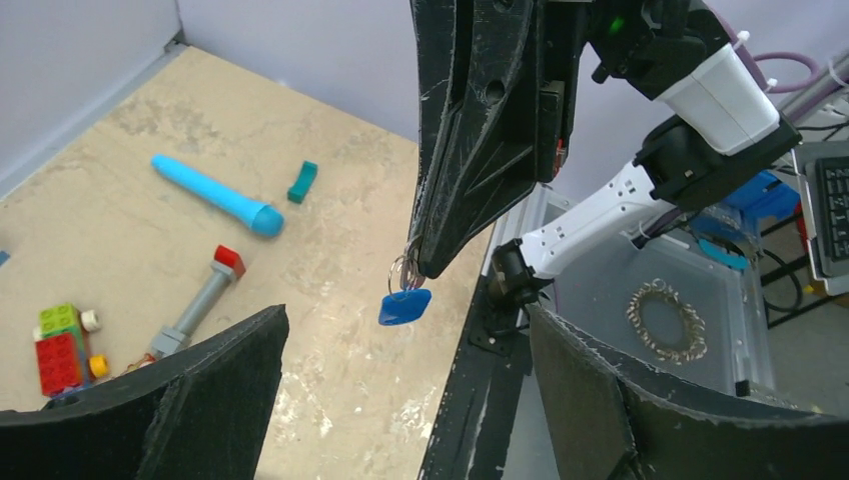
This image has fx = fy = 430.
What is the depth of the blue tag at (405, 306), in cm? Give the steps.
True size ≈ 2.1 cm
Edge pixels: (381, 311), (427, 303)
Size in pixels = sqrt((427 - 381)^2 + (311 - 303)^2) = 47 px
Distance = focal length * true size / size in pixels = 430 * 2.1 / 47 = 19.2 cm
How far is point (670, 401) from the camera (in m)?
0.071
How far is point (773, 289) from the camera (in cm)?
202.2
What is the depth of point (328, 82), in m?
0.878
